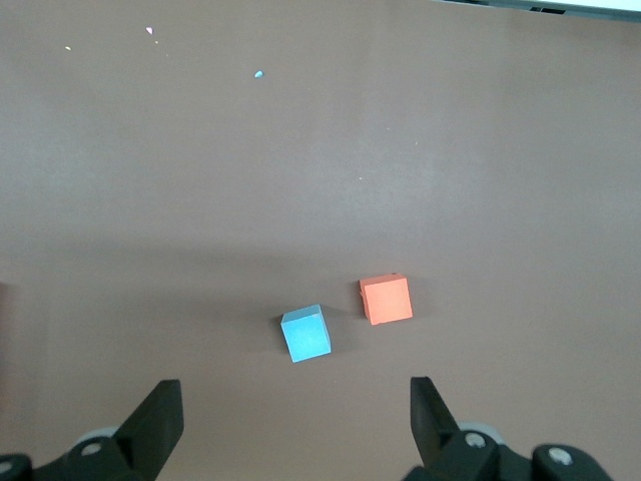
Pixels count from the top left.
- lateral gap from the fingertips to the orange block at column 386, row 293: right: 4 in
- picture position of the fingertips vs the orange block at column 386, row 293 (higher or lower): lower
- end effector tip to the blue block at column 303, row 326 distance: 16 in
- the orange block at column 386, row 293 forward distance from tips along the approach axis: 15 in
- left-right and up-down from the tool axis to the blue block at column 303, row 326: left: 1 in, then down: 4 in
